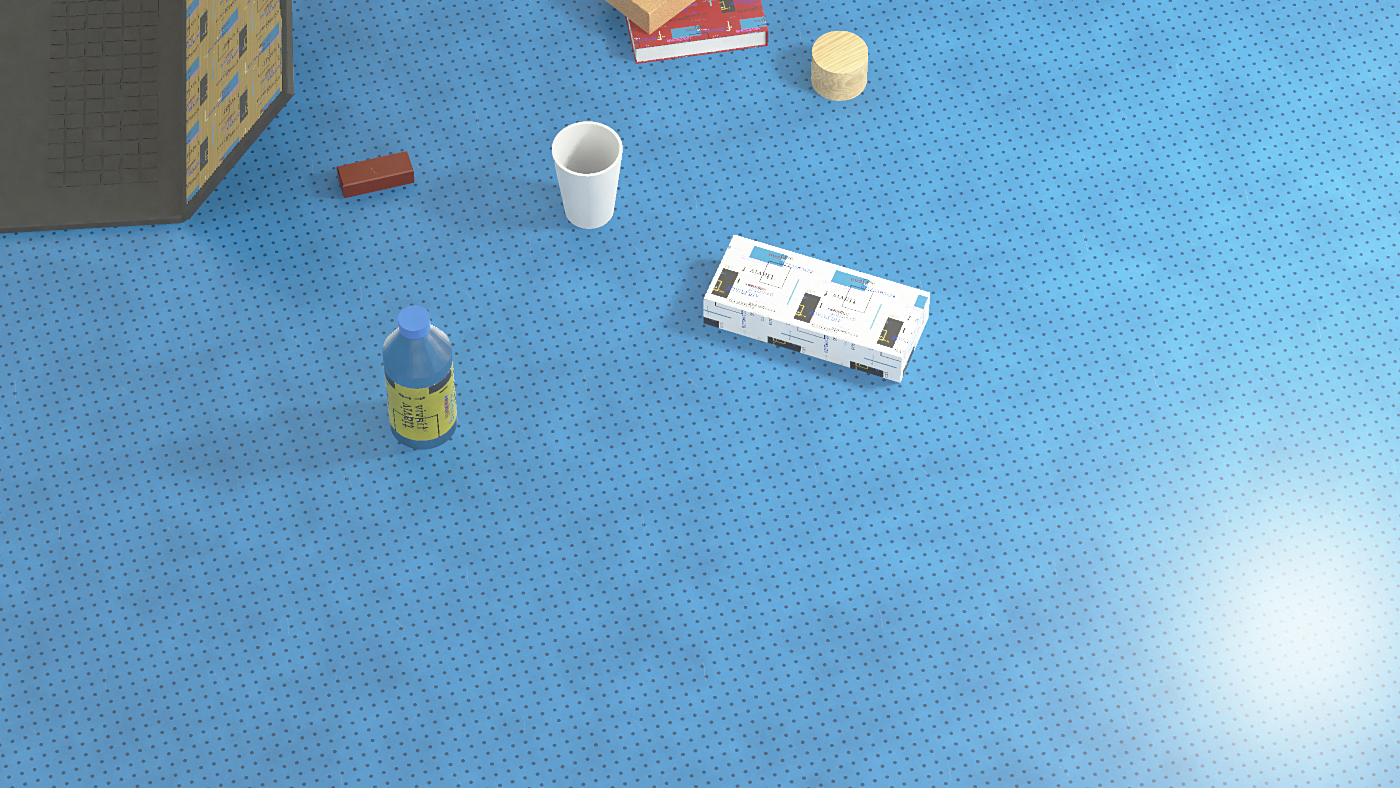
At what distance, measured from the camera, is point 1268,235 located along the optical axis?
415.5cm

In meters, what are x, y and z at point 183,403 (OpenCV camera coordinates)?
(-0.503, 0.009, 4.033)

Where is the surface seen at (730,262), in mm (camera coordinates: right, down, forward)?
(30, -130, 4081)

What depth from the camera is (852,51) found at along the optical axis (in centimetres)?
424.0

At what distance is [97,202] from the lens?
4164 mm

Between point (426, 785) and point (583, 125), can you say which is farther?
point (583, 125)

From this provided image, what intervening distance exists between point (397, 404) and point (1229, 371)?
2.670ft

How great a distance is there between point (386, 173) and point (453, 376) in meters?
0.310

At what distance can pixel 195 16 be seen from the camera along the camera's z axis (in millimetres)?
4276

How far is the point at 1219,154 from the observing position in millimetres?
4216

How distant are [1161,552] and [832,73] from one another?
63.7cm

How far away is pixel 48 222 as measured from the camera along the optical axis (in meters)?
4.149

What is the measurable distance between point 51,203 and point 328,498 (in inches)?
18.08

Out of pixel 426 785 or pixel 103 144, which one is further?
pixel 103 144

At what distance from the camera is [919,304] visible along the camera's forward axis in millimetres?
4050

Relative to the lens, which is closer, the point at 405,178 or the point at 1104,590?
the point at 1104,590

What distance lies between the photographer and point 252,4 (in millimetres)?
4149
